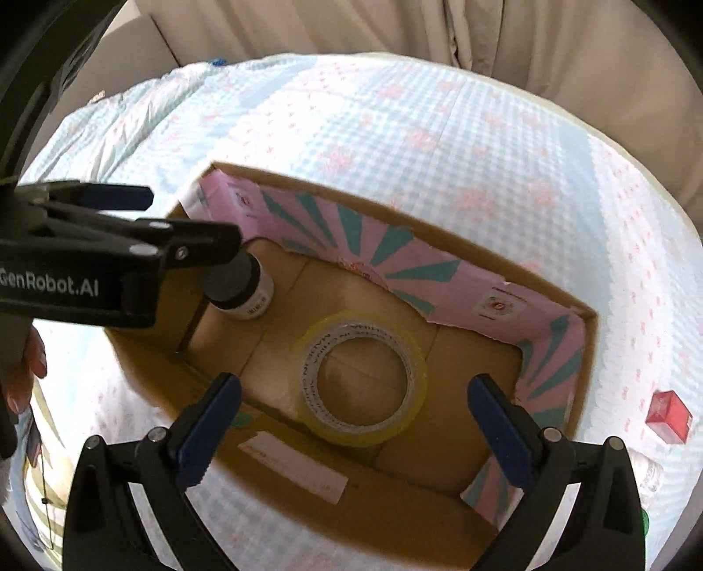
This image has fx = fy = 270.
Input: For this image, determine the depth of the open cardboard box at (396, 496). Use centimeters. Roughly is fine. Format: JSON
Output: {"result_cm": 14}
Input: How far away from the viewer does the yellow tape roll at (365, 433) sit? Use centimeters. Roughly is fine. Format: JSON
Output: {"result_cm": 16}
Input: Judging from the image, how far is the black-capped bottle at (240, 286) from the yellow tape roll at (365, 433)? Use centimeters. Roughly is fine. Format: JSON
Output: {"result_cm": 14}
